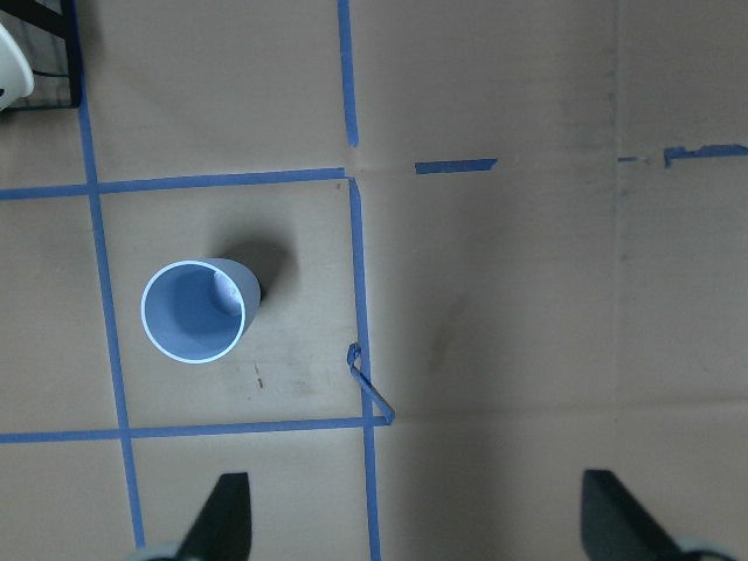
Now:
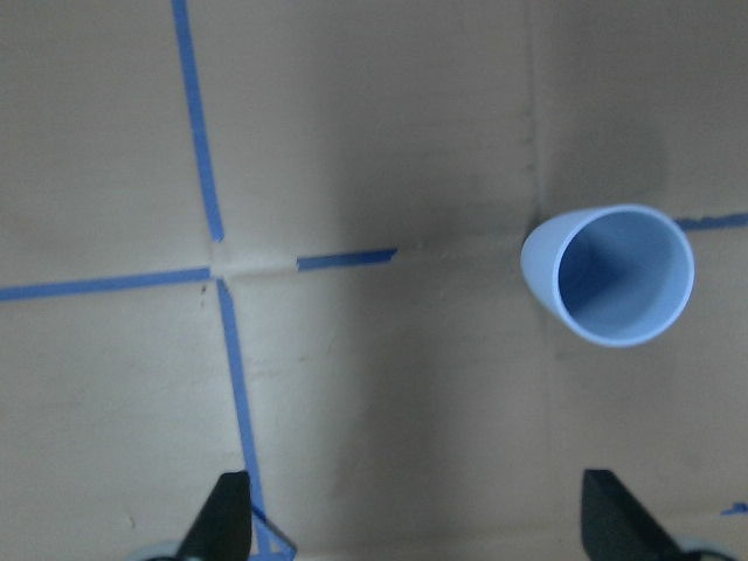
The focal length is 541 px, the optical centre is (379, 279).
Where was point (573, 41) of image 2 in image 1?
out of view
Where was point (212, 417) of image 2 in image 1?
[334, 295]
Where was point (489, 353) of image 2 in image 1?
[567, 252]
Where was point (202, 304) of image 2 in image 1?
[336, 198]
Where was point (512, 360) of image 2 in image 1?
[586, 259]
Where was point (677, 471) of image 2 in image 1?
[719, 363]
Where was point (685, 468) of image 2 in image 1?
[726, 360]
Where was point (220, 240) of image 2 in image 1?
[355, 145]
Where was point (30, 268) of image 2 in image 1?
[199, 161]
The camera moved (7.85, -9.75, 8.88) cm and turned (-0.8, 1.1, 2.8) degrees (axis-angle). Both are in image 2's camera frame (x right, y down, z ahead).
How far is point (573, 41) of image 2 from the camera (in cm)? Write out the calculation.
In image 1: out of view, so can't triangulate
Estimated depth ~ 37.5 cm
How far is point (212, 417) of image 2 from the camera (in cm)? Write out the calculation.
In image 1: (334, 295)
Lens distortion: small
With the camera's turn undone = (334, 295) rotated by (0.8, -1.1, -2.8) degrees = (324, 290)
Disparity in y = 290 - 417 = -127 px
Pixels from centre = 290 - 279 = 11 px
Depth = (focal length * move down - pixels from centre * move ahead) / disparity = (541 * (-9.75) - 11 * 8.88) / (-127) = (-5274.75 - 97.68) / (-127) = -5372.43 / (-127) = 42.3 cm
